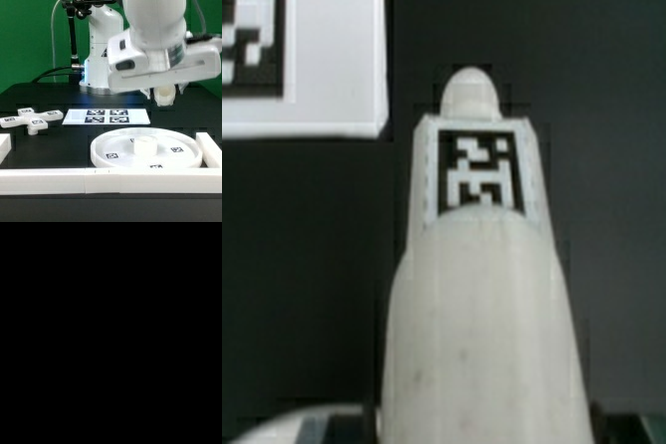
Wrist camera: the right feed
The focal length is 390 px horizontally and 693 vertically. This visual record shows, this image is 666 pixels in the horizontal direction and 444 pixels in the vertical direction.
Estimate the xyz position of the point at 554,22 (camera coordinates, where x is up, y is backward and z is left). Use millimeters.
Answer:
(64, -223, -64)

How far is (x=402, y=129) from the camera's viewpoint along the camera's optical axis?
19.7cm

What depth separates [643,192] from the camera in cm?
21.0

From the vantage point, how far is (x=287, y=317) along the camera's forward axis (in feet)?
0.561

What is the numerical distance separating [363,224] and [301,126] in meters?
0.040

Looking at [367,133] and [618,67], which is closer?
[367,133]

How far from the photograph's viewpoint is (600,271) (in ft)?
0.647

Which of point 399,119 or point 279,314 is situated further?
point 399,119

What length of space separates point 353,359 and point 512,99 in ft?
0.366

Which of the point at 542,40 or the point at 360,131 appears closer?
the point at 360,131

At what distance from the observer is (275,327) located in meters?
0.170

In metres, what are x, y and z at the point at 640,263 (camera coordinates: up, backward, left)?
(-0.012, -0.201, -0.103)

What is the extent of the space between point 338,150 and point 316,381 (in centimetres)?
6.2

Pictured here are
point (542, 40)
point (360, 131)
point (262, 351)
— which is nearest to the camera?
point (262, 351)

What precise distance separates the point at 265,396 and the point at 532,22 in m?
0.173

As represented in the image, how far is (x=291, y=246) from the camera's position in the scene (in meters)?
0.178

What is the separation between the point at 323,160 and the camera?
187 millimetres

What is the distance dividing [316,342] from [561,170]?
13.1 centimetres

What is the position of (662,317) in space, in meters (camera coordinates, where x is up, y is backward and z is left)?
(-0.028, -0.196, -0.112)

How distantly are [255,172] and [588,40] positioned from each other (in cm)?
18.2

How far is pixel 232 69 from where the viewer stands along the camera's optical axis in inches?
7.45

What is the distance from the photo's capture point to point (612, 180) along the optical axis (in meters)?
0.208

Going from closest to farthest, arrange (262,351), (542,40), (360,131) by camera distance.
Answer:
(262,351) < (360,131) < (542,40)
